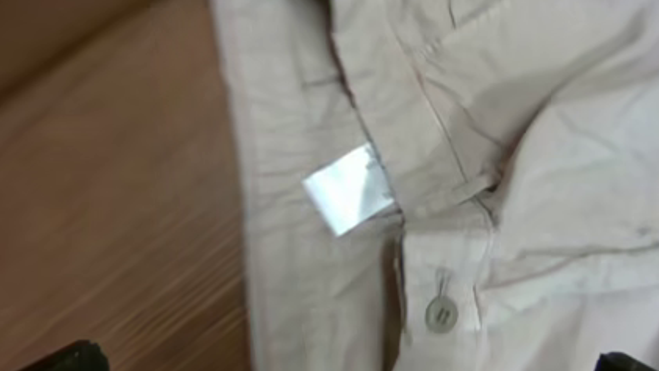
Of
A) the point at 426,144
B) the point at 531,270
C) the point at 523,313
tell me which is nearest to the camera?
the point at 531,270

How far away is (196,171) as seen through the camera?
29.0 cm

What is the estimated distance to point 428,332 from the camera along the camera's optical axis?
242mm

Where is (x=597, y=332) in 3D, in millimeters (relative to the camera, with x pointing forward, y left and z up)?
(273, -149, -82)

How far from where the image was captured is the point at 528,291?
0.816 feet

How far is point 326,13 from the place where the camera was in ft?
1.01

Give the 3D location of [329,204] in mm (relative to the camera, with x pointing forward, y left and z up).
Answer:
(287, 0, -11)

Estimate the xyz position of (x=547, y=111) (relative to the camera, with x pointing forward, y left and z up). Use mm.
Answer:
(261, -114, 38)

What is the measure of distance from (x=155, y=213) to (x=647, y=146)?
275 millimetres

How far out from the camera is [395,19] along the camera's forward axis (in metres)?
0.31

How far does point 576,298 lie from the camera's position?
27.2 centimetres

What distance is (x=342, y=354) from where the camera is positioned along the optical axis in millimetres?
272

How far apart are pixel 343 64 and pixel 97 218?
0.16 m

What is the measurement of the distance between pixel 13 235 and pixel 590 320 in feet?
1.05

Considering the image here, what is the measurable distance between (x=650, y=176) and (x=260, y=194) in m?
0.22

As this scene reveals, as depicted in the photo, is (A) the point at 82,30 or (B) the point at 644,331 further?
(A) the point at 82,30

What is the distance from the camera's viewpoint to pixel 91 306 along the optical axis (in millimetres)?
276

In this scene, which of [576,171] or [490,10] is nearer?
[576,171]

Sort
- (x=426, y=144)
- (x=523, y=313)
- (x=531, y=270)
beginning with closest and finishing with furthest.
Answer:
(x=531, y=270), (x=523, y=313), (x=426, y=144)

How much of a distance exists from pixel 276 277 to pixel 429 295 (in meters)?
0.09

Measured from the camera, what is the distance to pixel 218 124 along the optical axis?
0.29 metres

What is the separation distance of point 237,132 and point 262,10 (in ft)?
0.25

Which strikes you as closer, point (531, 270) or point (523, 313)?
point (531, 270)
